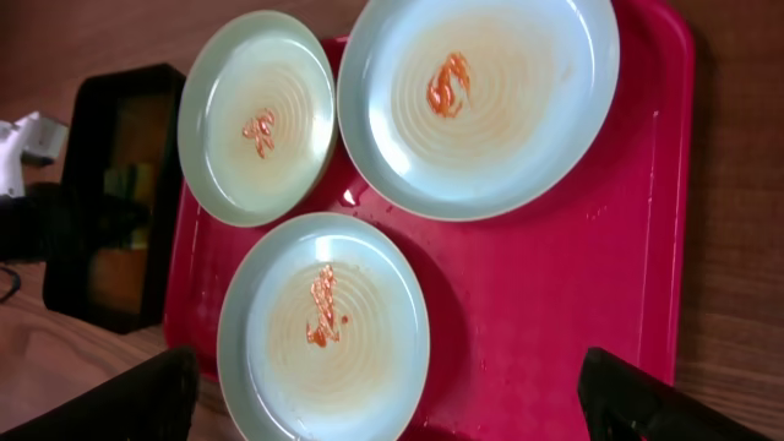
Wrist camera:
Question: Would the gripper still be short of the red tray @ column 576, row 282 after advancing 7.1 cm in the direction it points?
Answer: yes

Question: What lateral offset do the fingertips have to make up to be aligned with the red tray @ column 576, row 282?
Answer: right by 11.3 cm

